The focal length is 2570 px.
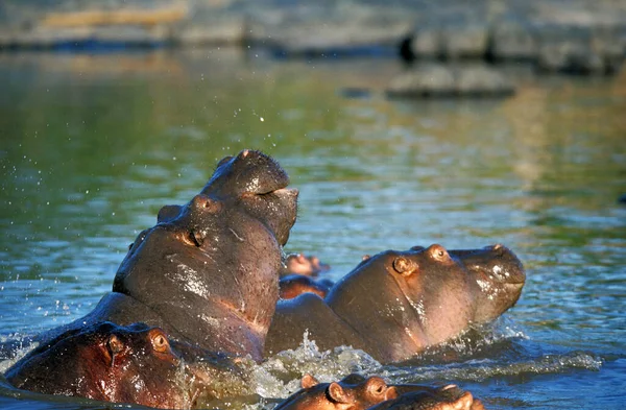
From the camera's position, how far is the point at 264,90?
2443 inches

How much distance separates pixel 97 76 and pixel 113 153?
3228cm

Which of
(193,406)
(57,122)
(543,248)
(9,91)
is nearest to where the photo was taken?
(193,406)

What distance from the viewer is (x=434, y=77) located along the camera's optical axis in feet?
200

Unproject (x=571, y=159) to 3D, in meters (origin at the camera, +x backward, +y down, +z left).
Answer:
(-36.22, -0.65, -3.63)

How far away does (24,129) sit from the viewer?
4337 cm

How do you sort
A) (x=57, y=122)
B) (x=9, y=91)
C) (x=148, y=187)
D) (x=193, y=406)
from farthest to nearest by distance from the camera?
1. (x=9, y=91)
2. (x=57, y=122)
3. (x=148, y=187)
4. (x=193, y=406)

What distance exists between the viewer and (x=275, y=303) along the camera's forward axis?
13.4 meters

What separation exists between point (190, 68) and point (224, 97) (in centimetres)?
2090

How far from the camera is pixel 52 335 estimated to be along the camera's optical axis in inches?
527

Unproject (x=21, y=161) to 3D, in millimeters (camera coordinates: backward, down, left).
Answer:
(-35500, -604, 4022)

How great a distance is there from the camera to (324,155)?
3709cm

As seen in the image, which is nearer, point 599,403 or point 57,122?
point 599,403

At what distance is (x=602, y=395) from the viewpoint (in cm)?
1380

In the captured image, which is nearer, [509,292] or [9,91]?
[509,292]

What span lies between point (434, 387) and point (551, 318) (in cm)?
803

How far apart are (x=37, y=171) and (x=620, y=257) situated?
43.1 ft

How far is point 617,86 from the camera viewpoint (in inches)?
2479

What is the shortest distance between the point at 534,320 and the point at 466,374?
3.28m

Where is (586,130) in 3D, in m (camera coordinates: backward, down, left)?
(-43.53, -1.25, -4.63)

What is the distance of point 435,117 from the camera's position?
165 ft

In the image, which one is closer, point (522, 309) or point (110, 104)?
point (522, 309)

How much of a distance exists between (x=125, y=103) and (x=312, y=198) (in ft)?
85.1
